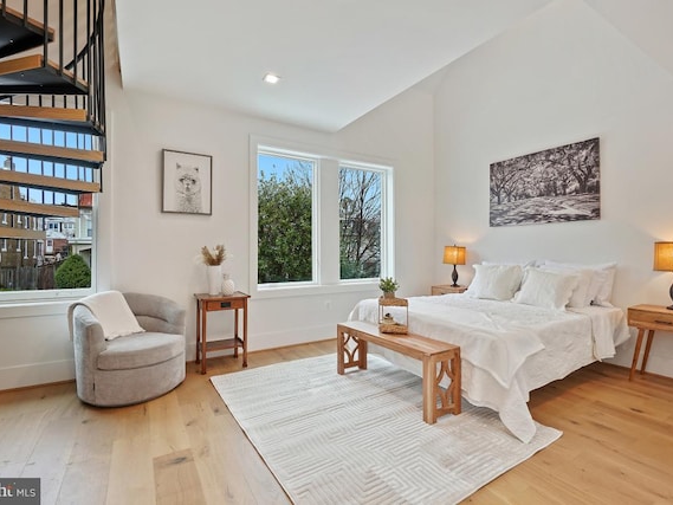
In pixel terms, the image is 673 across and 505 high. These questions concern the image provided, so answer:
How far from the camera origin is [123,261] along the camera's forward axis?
3.37m

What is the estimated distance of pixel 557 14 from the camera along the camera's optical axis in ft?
12.8

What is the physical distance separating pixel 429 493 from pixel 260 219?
10.9 feet

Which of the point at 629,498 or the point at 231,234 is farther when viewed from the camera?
the point at 231,234

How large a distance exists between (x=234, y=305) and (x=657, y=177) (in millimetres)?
4224

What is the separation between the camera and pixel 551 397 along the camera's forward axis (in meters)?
2.78

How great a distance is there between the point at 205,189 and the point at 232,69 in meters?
1.29

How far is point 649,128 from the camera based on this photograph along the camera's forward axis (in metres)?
3.28

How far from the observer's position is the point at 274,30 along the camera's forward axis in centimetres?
247

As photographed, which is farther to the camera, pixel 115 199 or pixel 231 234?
pixel 231 234

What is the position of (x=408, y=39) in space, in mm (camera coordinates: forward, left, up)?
(2562, -534, 1577)

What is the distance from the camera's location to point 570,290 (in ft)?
10.6

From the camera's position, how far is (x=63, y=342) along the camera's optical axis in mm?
3109

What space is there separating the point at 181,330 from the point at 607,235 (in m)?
4.27

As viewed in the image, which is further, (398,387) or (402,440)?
(398,387)

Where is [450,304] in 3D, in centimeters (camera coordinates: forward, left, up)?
(348, -114, -52)

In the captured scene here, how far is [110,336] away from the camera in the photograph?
286cm

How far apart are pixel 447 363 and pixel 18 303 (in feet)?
11.9

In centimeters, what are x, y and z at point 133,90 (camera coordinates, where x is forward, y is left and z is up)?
(340, 200, 159)

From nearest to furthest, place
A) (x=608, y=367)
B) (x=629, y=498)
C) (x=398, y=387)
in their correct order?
(x=629, y=498), (x=398, y=387), (x=608, y=367)

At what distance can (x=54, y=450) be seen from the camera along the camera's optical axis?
80.0 inches

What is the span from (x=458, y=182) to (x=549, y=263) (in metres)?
1.81

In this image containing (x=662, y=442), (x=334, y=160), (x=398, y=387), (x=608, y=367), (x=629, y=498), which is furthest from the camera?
(x=334, y=160)
